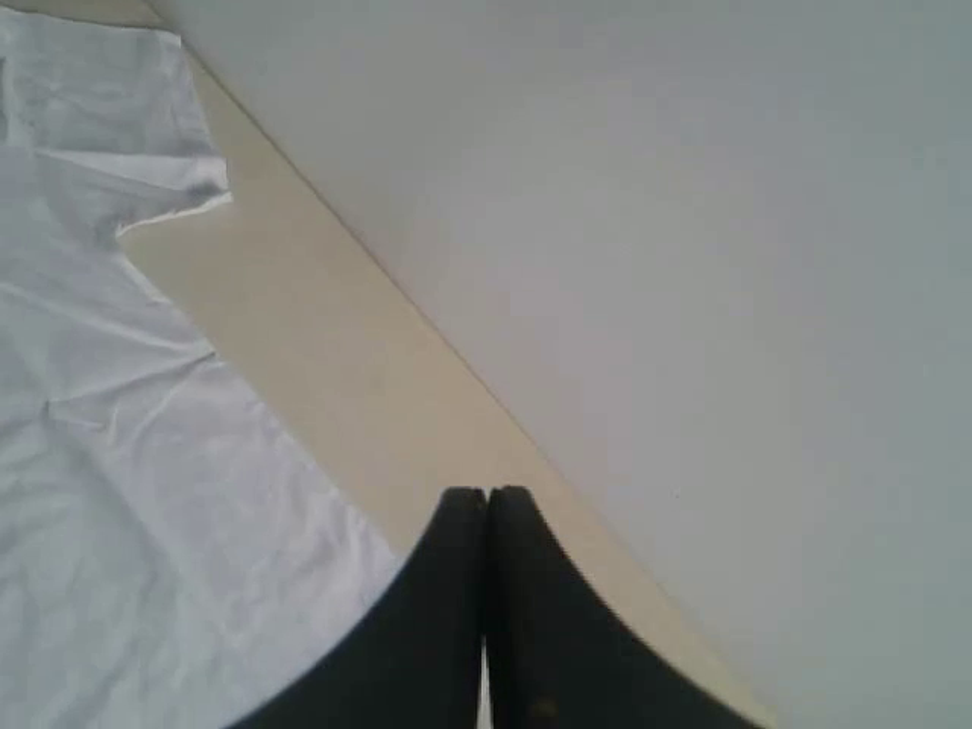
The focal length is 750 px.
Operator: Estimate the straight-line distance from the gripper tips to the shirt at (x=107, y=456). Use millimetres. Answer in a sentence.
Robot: Distance is 383 millimeters.
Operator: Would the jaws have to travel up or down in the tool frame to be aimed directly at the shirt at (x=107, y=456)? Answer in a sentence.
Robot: Move the gripper down.
